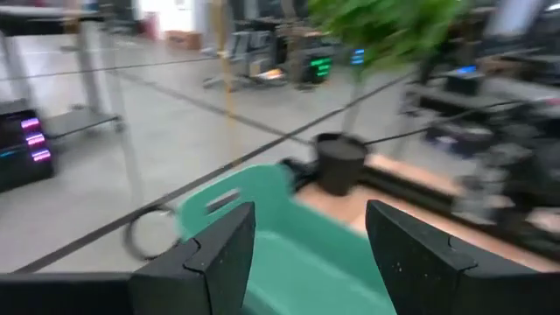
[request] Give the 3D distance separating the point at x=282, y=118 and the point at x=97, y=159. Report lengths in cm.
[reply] 186
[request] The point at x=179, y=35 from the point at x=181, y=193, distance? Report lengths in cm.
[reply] 459
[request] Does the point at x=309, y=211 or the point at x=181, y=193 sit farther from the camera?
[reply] point at x=181, y=193
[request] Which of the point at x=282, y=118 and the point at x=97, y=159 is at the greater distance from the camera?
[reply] point at x=282, y=118
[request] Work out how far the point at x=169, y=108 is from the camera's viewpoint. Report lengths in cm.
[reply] 319
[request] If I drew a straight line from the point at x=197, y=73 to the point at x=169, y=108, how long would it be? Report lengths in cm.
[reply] 171
